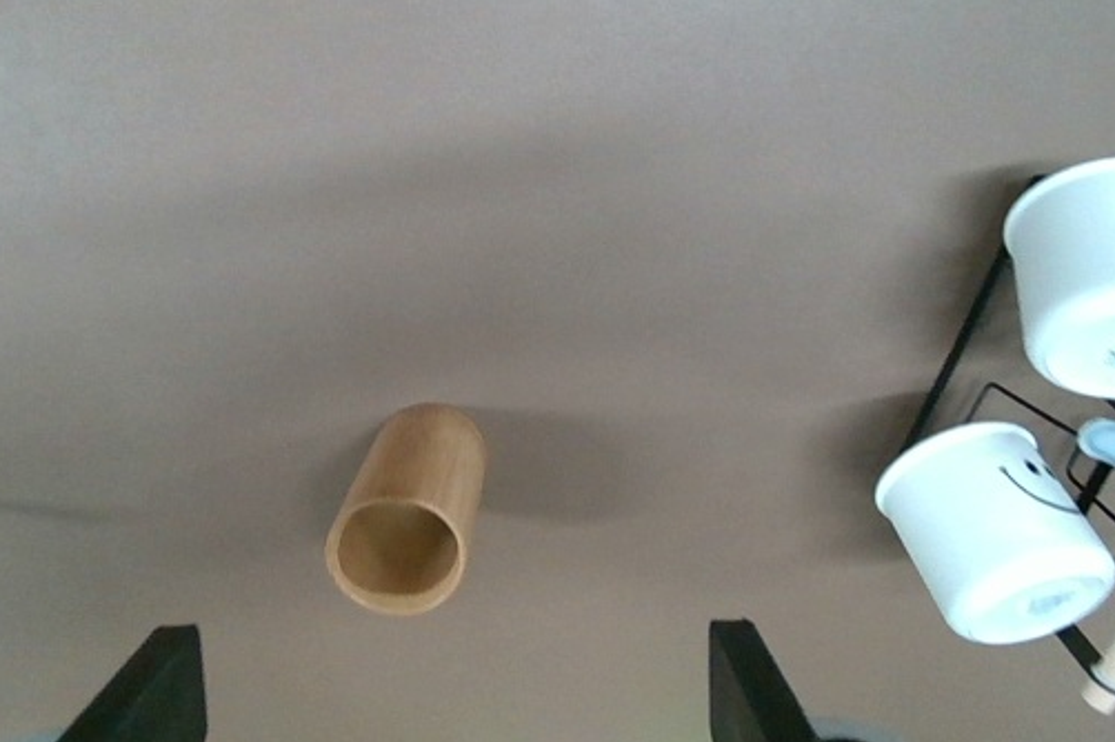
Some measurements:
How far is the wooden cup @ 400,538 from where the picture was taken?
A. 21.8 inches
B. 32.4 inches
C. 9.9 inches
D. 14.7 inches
A. 21.8 inches

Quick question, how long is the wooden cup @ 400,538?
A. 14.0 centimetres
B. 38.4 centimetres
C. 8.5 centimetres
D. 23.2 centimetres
A. 14.0 centimetres

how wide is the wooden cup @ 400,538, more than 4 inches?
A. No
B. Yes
A. No

